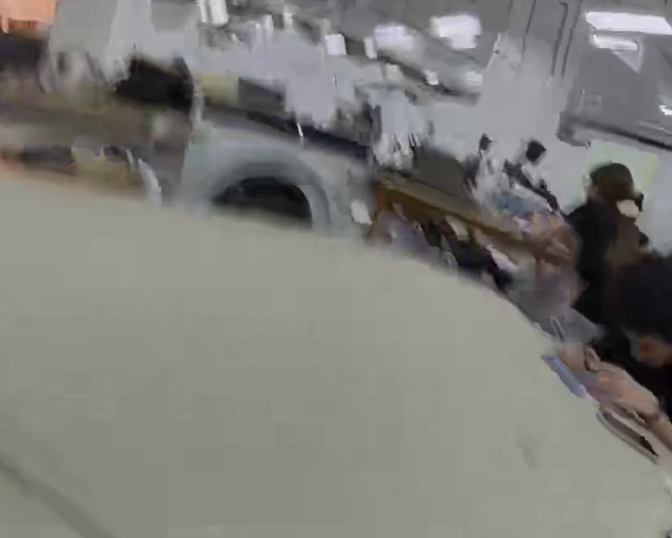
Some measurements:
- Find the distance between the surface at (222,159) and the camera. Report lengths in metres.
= 1.342
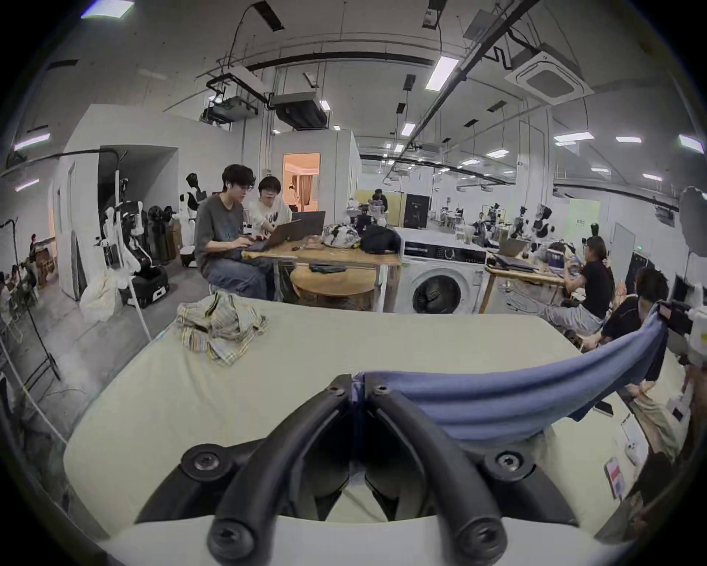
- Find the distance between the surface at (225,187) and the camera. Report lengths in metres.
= 1.214
